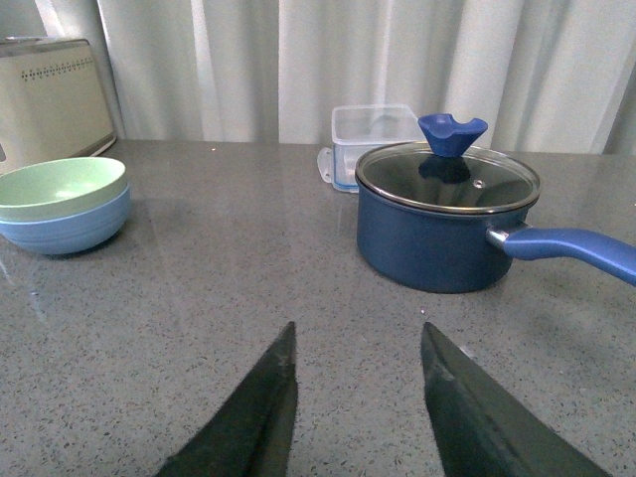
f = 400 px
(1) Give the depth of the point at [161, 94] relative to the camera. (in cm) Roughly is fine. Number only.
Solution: 75
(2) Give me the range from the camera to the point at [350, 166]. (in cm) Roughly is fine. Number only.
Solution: 55
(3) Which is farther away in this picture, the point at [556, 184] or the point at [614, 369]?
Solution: point at [556, 184]
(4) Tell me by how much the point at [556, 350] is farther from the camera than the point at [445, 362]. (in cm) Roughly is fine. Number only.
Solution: 22
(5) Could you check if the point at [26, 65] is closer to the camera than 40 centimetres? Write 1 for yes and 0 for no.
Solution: 0
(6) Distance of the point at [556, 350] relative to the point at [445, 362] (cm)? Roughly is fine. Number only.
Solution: 28
